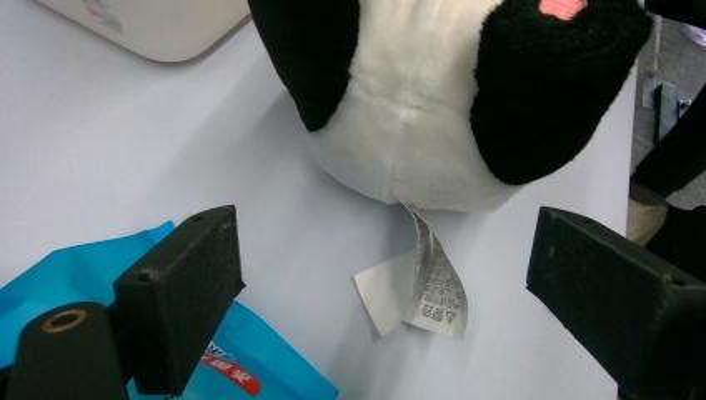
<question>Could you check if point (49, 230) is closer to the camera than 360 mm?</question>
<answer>yes</answer>
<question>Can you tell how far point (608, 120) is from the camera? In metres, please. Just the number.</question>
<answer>0.267</answer>
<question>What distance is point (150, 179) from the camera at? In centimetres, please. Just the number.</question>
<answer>21.0</answer>
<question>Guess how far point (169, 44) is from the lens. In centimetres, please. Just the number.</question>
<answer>22.5</answer>
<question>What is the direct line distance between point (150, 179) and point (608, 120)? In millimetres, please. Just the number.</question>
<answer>317</answer>
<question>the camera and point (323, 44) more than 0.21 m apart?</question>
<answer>no</answer>
